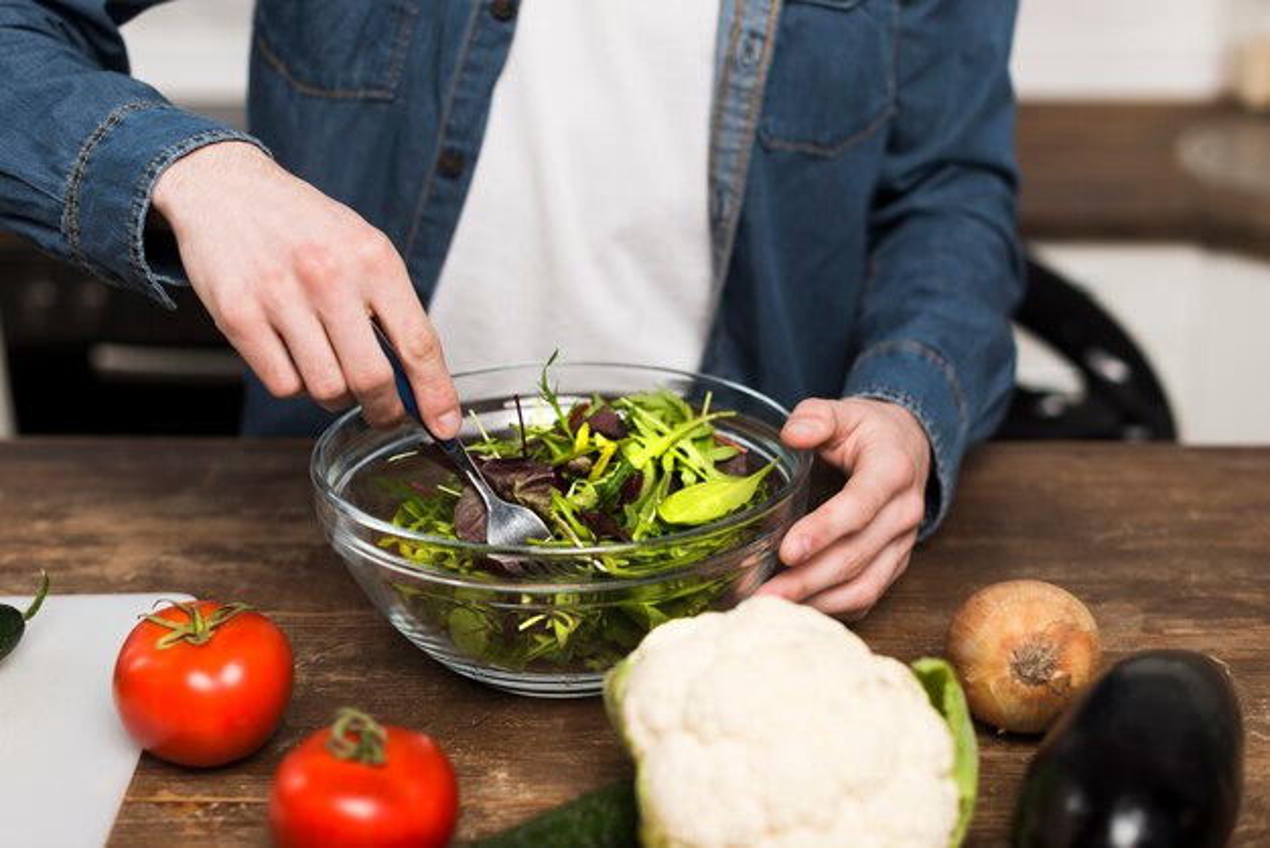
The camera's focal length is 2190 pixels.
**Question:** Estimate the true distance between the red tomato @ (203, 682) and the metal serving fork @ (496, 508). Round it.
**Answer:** 0.16 m

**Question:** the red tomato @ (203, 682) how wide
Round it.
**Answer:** 0.08 m

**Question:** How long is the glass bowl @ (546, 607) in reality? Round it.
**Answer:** 0.21 m

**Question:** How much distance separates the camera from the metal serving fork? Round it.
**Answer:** 1.02 m

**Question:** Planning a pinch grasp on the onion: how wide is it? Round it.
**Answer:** 0.07 m

